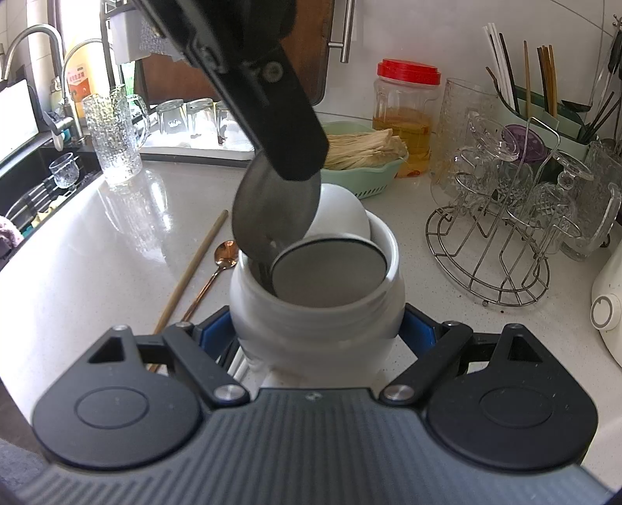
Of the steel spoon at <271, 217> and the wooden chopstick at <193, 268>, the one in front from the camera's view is the steel spoon.
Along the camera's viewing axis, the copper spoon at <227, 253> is 280 mm out.
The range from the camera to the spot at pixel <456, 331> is 82 mm.
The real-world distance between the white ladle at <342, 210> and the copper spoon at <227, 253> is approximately 195 mm.
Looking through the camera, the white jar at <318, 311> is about 85 mm away.
